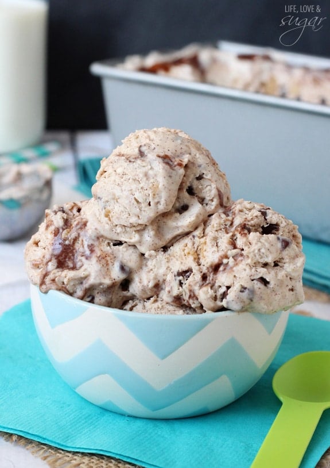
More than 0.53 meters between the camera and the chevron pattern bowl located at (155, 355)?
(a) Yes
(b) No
b
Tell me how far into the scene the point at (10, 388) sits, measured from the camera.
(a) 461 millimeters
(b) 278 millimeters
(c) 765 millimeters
a
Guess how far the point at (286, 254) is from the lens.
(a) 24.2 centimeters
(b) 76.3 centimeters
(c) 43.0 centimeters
c
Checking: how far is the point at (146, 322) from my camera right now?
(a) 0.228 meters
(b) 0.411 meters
b
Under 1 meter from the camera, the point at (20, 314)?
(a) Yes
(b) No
a
